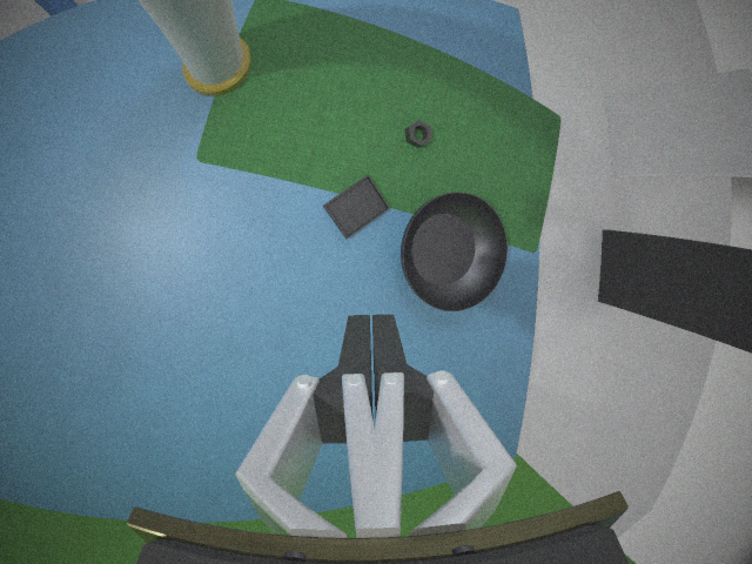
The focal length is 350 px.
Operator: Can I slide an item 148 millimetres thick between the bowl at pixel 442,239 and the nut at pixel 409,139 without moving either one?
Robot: no
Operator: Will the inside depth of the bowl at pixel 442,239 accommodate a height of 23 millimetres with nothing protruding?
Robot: yes
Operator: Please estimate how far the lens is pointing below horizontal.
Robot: 71 deg
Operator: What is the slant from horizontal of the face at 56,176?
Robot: 0 deg
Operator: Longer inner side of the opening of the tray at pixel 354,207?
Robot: 67 millimetres
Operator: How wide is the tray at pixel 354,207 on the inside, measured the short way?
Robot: 50 millimetres
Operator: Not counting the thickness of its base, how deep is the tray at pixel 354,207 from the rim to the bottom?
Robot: 8 millimetres
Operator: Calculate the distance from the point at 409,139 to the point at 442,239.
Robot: 147 millimetres
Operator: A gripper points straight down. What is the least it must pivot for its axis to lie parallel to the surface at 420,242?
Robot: 89 deg
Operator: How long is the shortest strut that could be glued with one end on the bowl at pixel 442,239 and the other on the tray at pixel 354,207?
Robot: 32 millimetres
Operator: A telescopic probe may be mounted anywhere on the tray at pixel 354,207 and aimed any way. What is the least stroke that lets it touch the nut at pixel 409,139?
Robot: 75 millimetres
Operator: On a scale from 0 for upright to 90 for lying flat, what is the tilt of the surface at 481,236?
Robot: 51 deg
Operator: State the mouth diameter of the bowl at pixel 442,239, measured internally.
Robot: 158 millimetres
